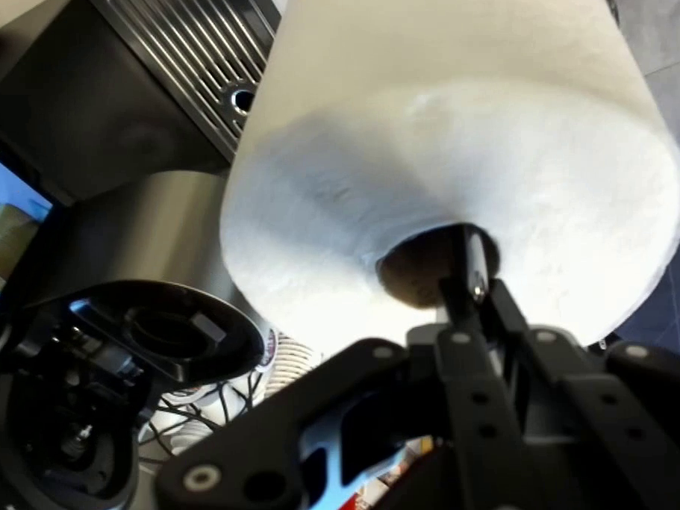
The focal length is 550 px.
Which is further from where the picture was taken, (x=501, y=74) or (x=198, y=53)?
(x=198, y=53)

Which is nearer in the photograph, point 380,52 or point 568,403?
point 568,403

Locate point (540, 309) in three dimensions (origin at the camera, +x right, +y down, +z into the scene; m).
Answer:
(0.067, 0.018, 0.178)

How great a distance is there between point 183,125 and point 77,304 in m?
0.246

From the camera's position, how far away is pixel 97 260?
32.4cm

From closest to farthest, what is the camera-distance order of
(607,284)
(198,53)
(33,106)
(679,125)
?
(607,284) < (33,106) < (198,53) < (679,125)

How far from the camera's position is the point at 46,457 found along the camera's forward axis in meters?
0.309

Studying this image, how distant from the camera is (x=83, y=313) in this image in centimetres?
33.0

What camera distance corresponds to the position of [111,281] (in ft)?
1.016

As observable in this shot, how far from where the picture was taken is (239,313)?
0.318m

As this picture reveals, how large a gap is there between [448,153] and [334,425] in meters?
0.078

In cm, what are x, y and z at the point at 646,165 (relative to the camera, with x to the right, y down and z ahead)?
(7.9, -2.3, 13.7)

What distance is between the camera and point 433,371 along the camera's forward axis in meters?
0.120

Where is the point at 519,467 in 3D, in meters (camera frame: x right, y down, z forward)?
(0.026, 0.030, 0.077)

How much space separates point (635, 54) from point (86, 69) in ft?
4.665

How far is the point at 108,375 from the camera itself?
1.174 feet

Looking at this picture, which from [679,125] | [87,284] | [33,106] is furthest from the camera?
[679,125]

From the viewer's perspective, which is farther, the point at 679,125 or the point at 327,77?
the point at 679,125

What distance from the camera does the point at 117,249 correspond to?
0.324 metres

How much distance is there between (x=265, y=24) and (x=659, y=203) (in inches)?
15.21

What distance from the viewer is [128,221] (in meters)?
0.337

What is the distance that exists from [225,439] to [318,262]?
9.3 cm

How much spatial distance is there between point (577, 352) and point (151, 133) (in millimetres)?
468
